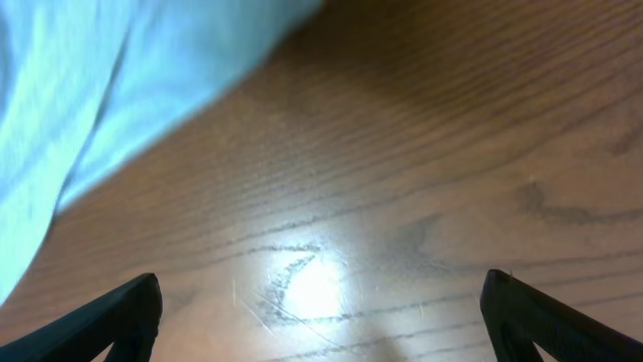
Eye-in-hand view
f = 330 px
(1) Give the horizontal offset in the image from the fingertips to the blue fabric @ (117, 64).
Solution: 4.6 in left
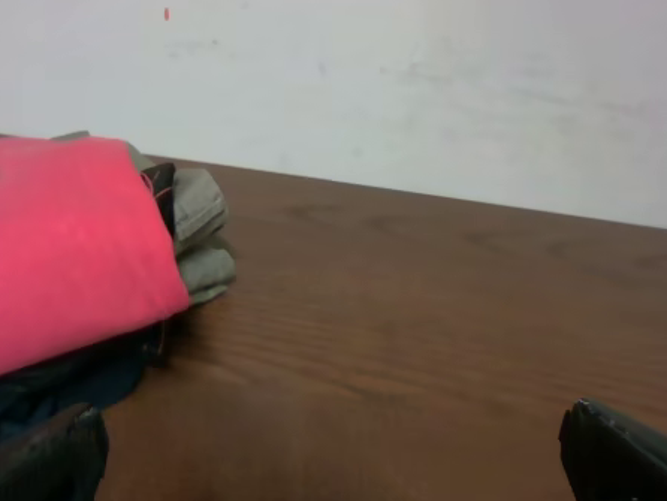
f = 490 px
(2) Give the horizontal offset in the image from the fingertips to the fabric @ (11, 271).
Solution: 5.4 in left
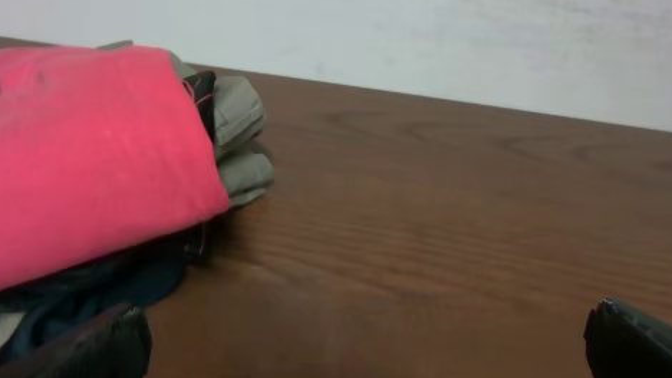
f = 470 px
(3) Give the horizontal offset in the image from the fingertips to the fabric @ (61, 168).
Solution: 5.4 in left
